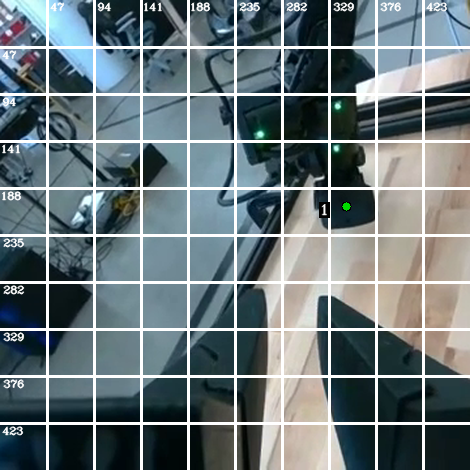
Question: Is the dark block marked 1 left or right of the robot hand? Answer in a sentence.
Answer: With respect to the fingers, the dark block marked 1 is located on the right.

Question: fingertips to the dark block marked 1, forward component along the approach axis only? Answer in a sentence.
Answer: The fingertips would come level with the dark block marked 1 after a forward move of 36.2 cm.

